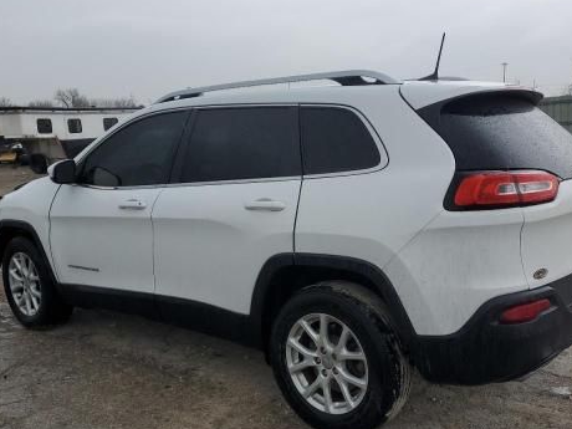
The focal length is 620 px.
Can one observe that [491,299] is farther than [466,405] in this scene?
No

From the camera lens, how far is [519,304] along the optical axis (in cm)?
258

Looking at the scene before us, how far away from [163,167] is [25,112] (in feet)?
82.9

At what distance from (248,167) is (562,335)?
5.79 ft

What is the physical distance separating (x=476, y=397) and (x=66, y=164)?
3.02 m

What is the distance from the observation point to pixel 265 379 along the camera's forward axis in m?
3.79

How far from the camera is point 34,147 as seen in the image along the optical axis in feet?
89.1

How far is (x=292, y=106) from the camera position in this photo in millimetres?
3293

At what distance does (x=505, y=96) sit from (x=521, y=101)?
0.54ft

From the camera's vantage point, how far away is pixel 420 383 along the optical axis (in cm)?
362

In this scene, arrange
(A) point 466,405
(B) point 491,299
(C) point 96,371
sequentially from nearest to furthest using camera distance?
(B) point 491,299 → (A) point 466,405 → (C) point 96,371

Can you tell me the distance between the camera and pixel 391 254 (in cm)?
272

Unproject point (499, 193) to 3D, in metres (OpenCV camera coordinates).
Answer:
(0.89, -0.09, 2.57)

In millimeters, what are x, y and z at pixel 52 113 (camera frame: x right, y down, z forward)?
(-10079, -4352, 26973)

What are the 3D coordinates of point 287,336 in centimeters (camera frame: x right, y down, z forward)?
(1, 62, 312)

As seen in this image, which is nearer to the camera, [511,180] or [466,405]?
[511,180]

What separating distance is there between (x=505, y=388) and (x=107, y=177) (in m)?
2.84

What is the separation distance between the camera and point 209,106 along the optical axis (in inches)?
146

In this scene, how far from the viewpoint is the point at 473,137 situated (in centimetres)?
272

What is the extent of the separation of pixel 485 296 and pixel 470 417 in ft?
3.25

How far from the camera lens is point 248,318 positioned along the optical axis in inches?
132

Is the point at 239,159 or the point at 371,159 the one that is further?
the point at 239,159

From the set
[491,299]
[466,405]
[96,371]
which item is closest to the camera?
[491,299]
